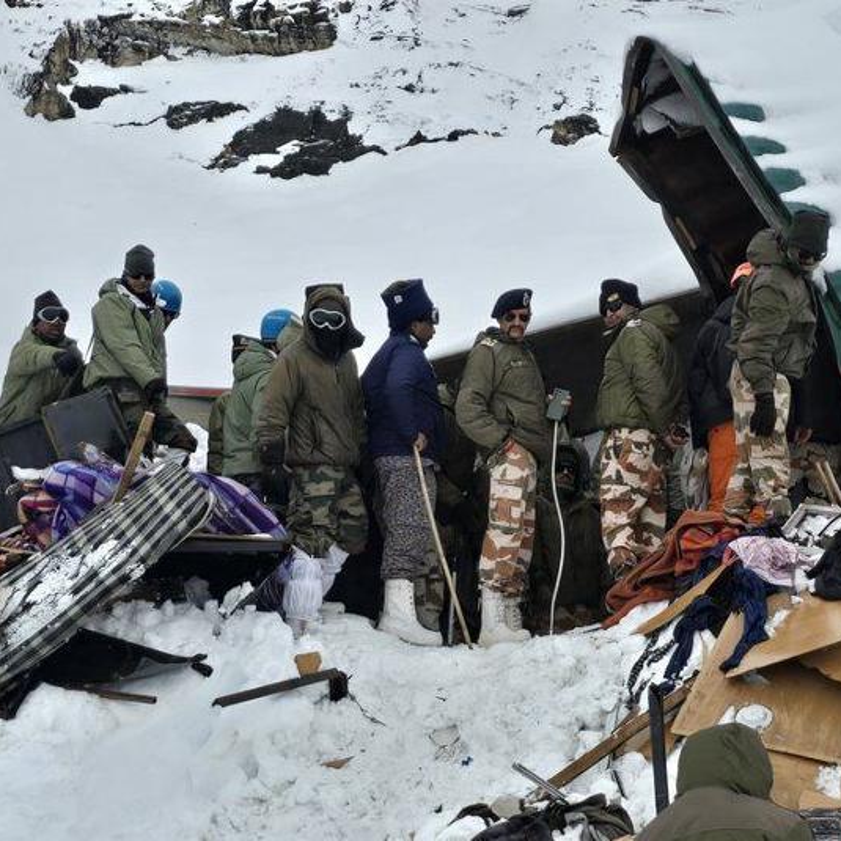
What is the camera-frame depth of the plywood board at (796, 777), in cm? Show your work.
Opposite edges: (774, 800), (831, 800)
True span across the line of sight ≈ 20.2 cm
Apparent span = 831 - 774 = 57 px
Focal length ≈ 1250 px
Distance from the camera = focal length · true span / apparent span = 1250 · 20.2 / 57 = 443.0 cm
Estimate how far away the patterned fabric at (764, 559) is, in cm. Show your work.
Opposite edges: (728, 543), (806, 582)
True span across the line of sight ≈ 37.3 cm
Apparent span = √((806 - 728)² + (582 - 543)²) = 87 px
Distance from the camera = focal length · true span / apparent span = 1250 · 37.3 / 87 = 535.9 cm
